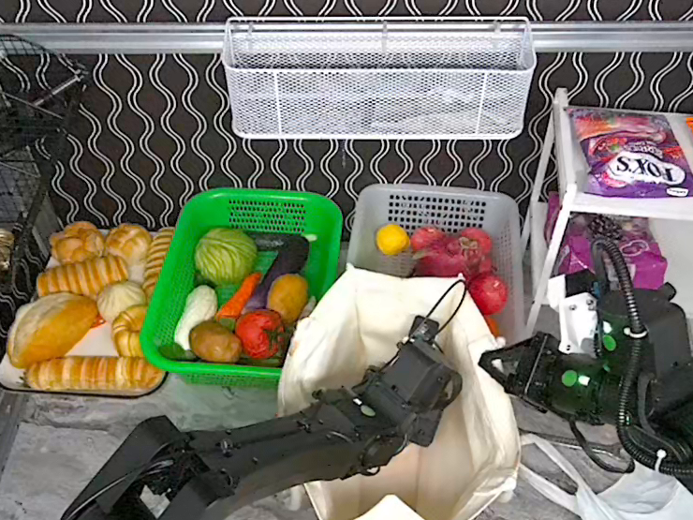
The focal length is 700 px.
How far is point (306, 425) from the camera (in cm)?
61.8
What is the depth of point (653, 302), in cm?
57.8
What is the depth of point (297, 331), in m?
0.77
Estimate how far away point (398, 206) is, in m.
1.18
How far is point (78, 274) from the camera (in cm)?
112.7
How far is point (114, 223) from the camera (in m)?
1.23
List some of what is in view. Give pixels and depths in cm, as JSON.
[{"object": "purple Fox's candy bag", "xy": [623, 154], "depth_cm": 80.6}, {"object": "braided bread", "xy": [76, 276], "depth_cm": 112.6}, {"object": "large round bread loaf", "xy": [40, 327], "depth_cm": 104.4}, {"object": "orange carrot", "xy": [229, 310], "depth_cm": 108.9}, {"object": "green cabbage", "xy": [222, 255], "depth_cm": 110.0}, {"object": "red tomato", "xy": [253, 325], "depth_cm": 103.4}]
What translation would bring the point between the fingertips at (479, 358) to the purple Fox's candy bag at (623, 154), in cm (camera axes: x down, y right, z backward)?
-23.3, 17.5, -4.8
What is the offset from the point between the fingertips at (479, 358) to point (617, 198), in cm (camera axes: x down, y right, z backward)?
-18.2, 16.9, -4.9
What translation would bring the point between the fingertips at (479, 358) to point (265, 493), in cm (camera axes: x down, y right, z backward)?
10.1, -20.8, 18.3
